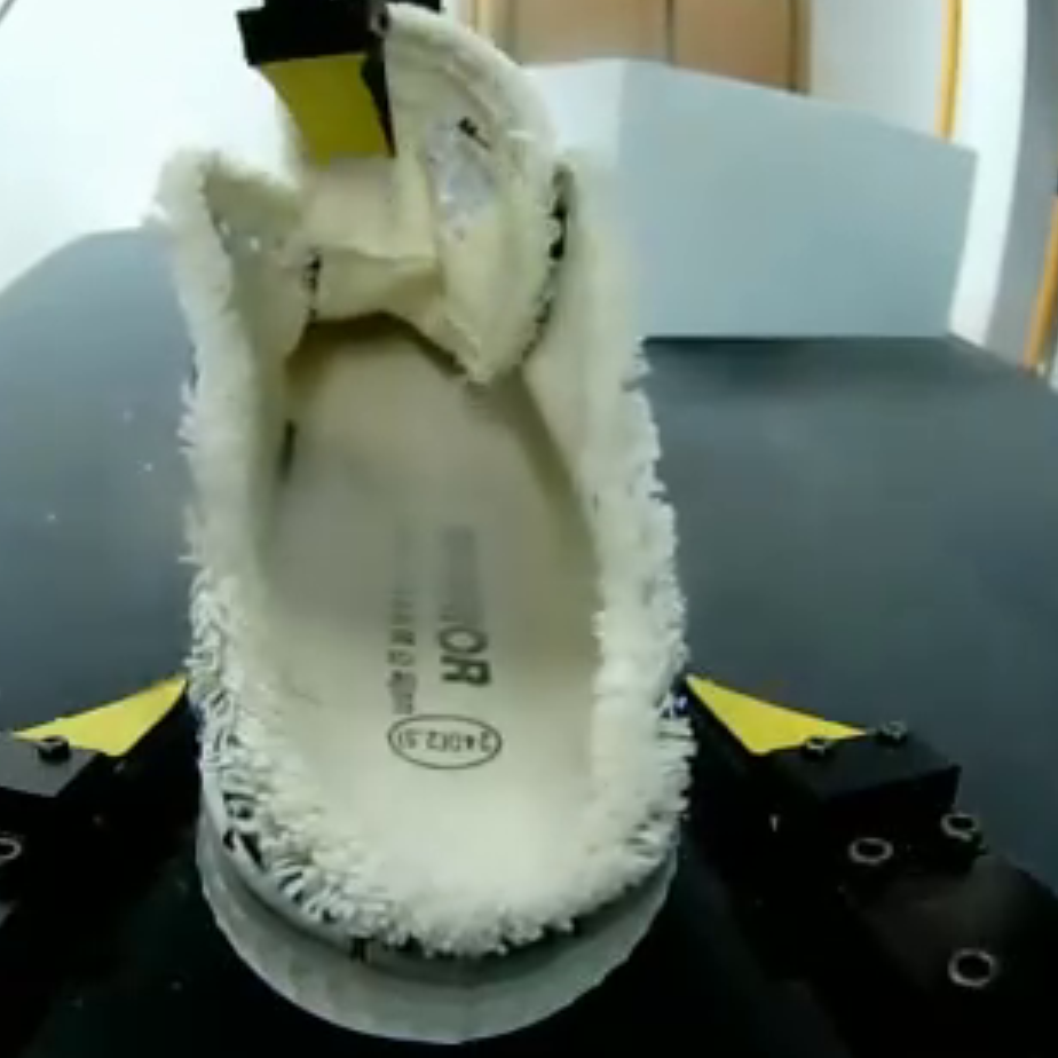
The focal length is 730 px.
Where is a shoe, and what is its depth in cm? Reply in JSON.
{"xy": [434, 654], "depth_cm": 12.1}
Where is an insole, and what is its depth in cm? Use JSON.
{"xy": [427, 558], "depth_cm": 14.1}
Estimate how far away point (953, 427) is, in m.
0.288
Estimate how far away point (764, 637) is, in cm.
16.1
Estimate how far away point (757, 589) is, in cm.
17.8
